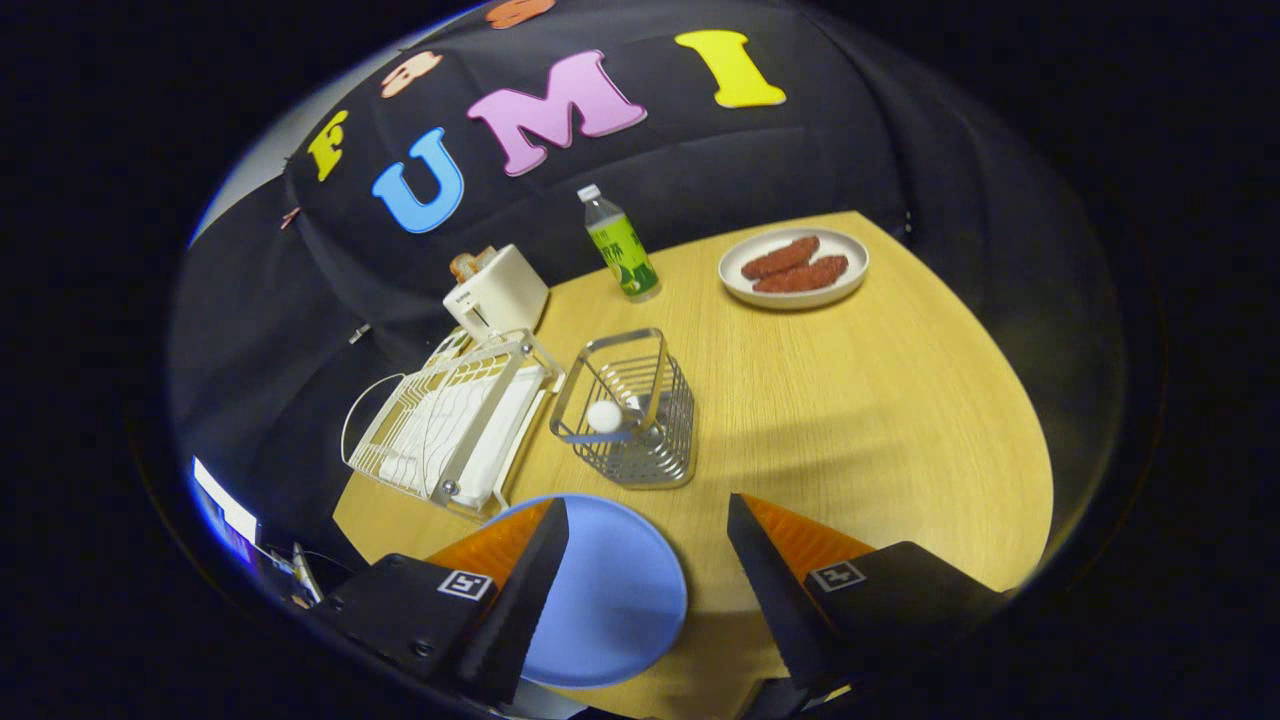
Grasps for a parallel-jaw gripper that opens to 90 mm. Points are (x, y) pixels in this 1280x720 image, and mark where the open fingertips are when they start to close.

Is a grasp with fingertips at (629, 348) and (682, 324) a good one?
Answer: No

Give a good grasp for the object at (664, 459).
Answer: [[580, 395], [686, 373]]

